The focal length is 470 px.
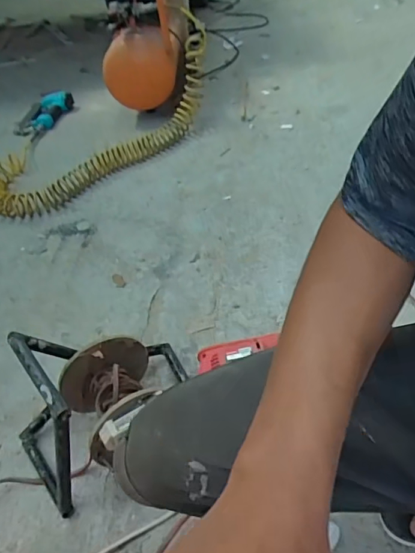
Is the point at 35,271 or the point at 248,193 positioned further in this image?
the point at 248,193

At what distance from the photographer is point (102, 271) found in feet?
3.503

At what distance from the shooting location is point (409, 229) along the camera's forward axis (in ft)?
1.079

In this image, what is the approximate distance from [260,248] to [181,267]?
0.184m

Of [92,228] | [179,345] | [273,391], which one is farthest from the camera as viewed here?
[92,228]

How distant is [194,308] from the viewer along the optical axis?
37.78 inches

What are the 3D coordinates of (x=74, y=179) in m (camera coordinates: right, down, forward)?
(-0.363, -0.264, 1.272)

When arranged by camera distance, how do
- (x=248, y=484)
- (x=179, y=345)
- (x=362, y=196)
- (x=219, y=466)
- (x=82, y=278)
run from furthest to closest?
1. (x=82, y=278)
2. (x=179, y=345)
3. (x=219, y=466)
4. (x=362, y=196)
5. (x=248, y=484)

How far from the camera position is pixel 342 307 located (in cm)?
32.5

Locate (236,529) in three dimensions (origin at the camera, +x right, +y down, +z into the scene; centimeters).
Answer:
(1.5, 12.9, 24.2)

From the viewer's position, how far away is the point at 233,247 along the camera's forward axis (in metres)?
1.078

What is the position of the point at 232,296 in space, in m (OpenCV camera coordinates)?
(0.051, 0.041, 0.974)

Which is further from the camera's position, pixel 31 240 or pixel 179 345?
pixel 31 240

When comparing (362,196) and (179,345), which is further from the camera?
(179,345)

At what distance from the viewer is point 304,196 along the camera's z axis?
3.884 feet

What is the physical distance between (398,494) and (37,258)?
929mm

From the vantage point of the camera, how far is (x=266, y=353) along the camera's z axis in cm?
51.0

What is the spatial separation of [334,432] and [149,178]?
1086 mm

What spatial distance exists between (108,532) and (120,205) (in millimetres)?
788

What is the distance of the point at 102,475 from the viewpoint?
730 millimetres

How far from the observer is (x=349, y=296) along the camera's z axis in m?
0.328

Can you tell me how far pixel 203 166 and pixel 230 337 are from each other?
1.987 ft

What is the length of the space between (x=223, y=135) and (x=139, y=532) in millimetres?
1099
